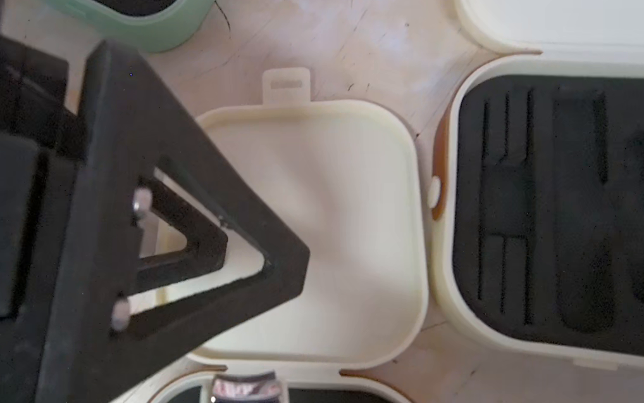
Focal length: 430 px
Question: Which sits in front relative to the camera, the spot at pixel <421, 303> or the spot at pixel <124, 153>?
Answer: spot at pixel <124, 153>

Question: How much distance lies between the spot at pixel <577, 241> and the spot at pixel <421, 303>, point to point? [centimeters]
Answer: 5.9

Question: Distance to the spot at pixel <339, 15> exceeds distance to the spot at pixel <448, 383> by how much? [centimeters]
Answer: 5.7

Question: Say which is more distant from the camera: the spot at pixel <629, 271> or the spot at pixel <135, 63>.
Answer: spot at pixel <629, 271>

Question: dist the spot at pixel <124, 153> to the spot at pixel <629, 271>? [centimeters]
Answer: 17.9

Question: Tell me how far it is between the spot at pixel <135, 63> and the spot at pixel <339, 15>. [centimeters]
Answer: 16.4

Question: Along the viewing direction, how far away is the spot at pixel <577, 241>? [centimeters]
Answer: 18.1

